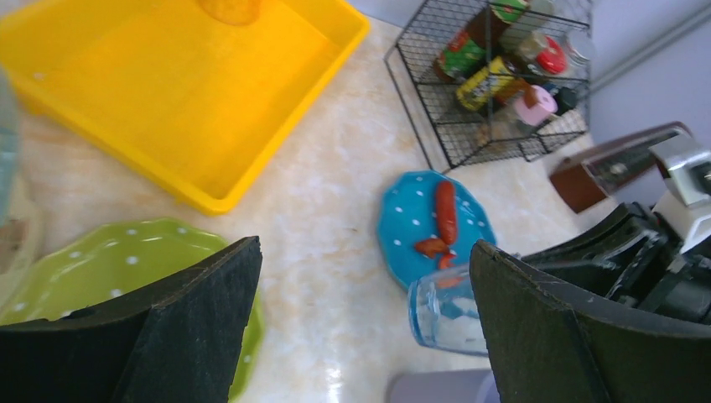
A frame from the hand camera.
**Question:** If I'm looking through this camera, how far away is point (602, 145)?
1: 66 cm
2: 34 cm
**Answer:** 1

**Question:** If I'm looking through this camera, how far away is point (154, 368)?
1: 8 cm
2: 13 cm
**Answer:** 1

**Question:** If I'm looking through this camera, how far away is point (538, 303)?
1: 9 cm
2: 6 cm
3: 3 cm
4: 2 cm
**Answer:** 1

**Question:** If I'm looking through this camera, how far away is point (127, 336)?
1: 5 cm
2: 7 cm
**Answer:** 2

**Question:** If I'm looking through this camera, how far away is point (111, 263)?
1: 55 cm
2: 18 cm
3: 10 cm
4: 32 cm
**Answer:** 4

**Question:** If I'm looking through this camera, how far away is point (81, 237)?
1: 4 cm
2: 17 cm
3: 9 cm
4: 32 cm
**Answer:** 4

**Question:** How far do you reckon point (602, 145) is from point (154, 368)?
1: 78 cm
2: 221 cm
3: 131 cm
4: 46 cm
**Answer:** 1

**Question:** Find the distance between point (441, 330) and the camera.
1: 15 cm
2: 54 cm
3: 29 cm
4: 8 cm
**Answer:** 3

